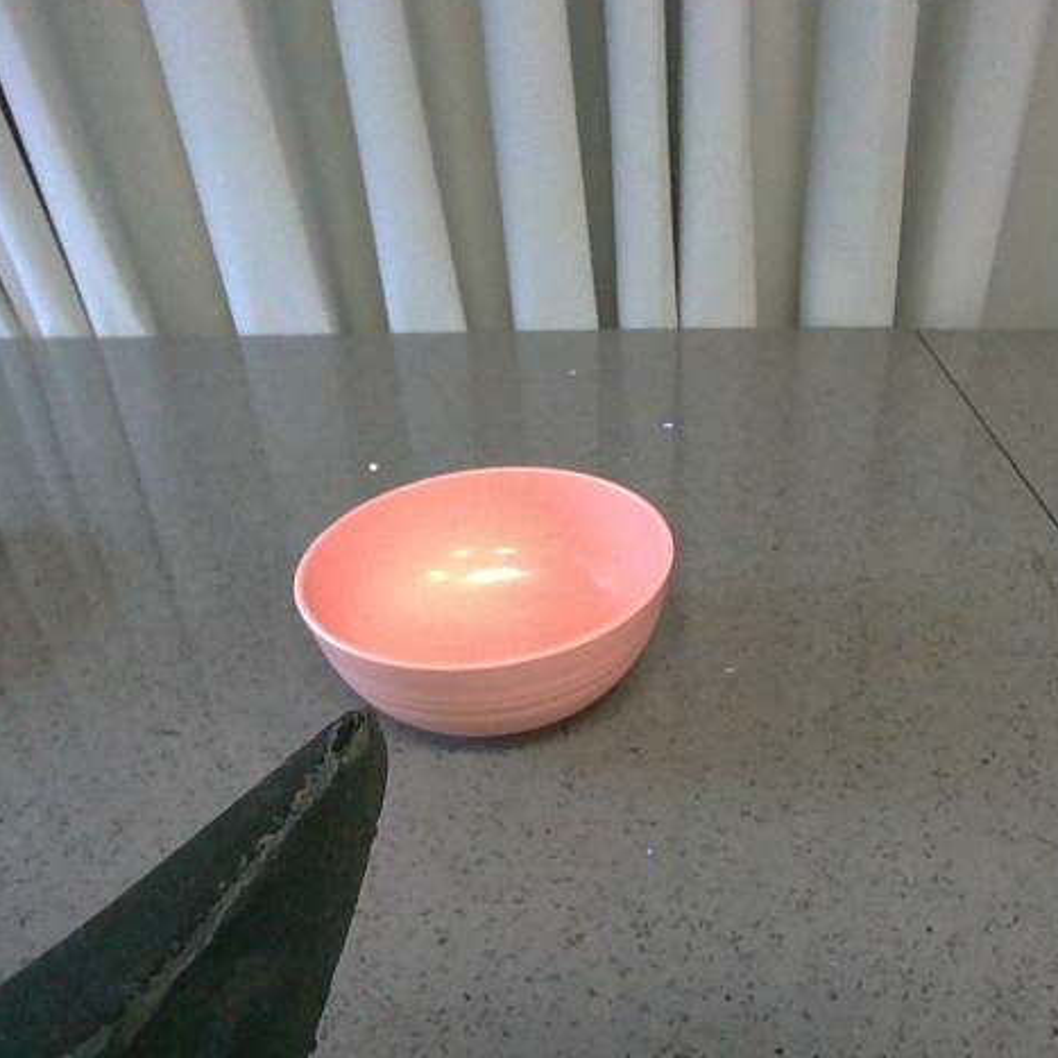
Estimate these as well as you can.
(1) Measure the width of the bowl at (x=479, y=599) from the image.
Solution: 127 mm
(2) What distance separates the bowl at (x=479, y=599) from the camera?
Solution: 399 mm
